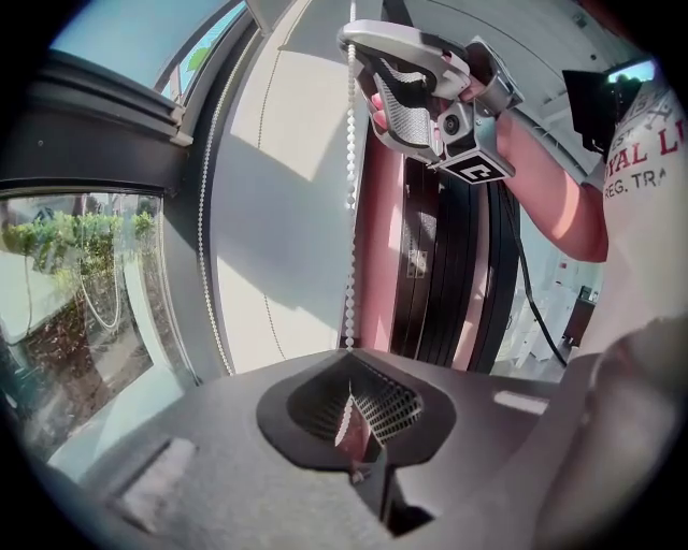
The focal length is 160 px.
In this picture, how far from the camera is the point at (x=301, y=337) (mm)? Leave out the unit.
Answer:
275
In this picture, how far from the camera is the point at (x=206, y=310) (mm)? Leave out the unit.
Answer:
263
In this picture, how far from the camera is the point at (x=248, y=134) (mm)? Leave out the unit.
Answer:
197
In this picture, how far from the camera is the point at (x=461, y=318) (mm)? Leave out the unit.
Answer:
406
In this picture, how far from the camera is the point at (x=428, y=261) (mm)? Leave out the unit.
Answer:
273
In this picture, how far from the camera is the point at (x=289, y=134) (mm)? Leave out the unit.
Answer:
196
